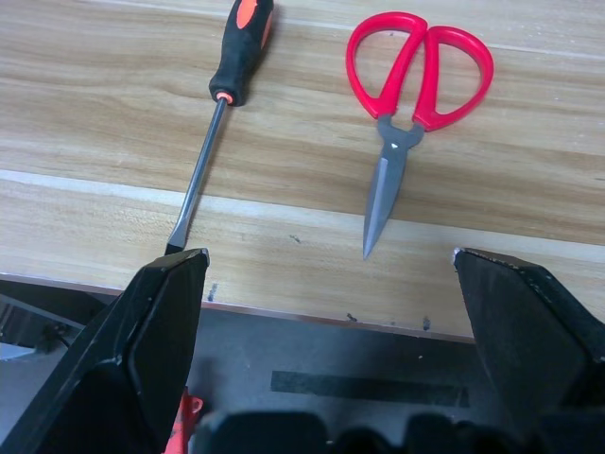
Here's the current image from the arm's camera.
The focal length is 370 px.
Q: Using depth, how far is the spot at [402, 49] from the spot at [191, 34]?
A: Looks like 134 millimeters.
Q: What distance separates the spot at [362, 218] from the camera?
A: It's roughly 196 millimeters from the lens.
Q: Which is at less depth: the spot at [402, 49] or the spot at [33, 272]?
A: Looks like the spot at [33, 272].
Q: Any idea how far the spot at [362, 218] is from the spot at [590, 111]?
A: ~159 millimeters
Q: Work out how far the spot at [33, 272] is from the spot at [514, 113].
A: Around 279 millimeters, point to point.
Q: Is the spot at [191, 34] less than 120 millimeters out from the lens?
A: No.
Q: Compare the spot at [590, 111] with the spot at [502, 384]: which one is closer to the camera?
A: The spot at [502, 384] is nearer the lens.
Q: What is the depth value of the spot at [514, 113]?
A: Maybe 220 millimeters.
